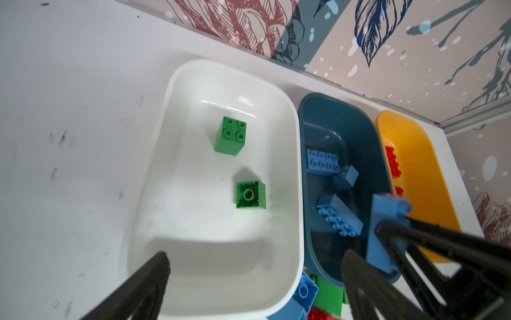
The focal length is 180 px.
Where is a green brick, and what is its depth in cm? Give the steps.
Pixel: (229, 143)
Edge pixels: (227, 153), (235, 119)
Span in the image = sqrt((235 - 227)^2 + (153 - 119)^2) = 35 px
Actual span: about 4.5 cm
Distance from the camera = focal length * actual span / span in the image = 180 * 4.5 / 35 = 23.1 cm
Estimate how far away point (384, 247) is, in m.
0.159
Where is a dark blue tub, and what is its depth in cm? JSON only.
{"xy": [338, 130], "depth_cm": 34.7}
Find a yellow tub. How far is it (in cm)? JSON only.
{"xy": [421, 181], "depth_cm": 37.3}
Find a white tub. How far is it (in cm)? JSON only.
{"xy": [235, 251], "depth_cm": 22.1}
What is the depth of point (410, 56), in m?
0.403
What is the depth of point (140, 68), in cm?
25.1
